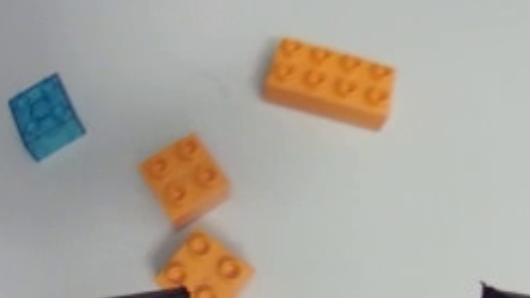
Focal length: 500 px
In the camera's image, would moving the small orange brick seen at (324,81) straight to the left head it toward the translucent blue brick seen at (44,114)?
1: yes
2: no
1
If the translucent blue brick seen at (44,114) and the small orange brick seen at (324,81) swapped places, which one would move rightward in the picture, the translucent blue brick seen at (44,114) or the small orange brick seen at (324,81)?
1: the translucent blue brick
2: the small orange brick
1
